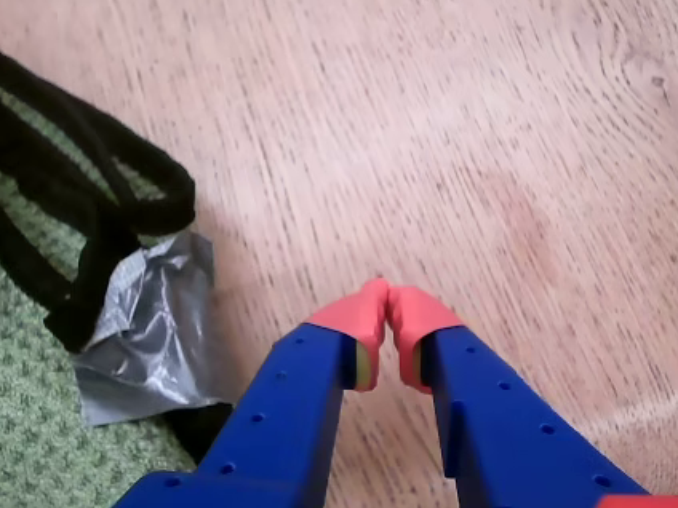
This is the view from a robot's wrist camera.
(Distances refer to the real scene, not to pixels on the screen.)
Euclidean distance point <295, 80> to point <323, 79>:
0.5 inches
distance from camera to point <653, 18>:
18.7 inches
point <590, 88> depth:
18.3 inches
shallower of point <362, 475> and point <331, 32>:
point <362, 475>
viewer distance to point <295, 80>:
19.2 inches
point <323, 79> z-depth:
19.2 inches
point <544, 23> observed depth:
19.0 inches
